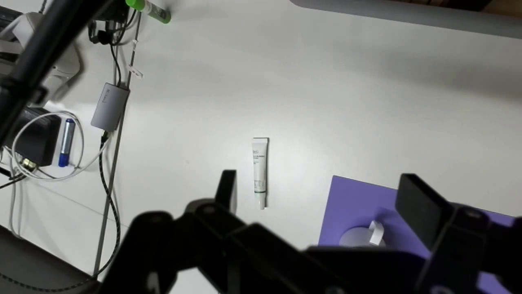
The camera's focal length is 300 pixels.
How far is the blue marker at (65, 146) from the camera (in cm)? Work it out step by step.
Real span ~ 12.5 cm
Endpoints: (62, 167), (71, 119)
Span in the image = sqrt((71 - 62)**2 + (167 - 119)**2) = 49 px
Depth = focal length * real span / span in the image = 300 * 12.5 / 49 = 76.5 cm
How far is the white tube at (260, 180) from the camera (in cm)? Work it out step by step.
Real span ~ 14.3 cm
Endpoints: (260, 137), (260, 209)
Span in the image = 209 - 137 = 72 px
Depth = focal length * real span / span in the image = 300 * 14.3 / 72 = 59.6 cm
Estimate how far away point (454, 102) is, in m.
0.49
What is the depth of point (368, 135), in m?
0.54
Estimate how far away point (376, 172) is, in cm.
53.6
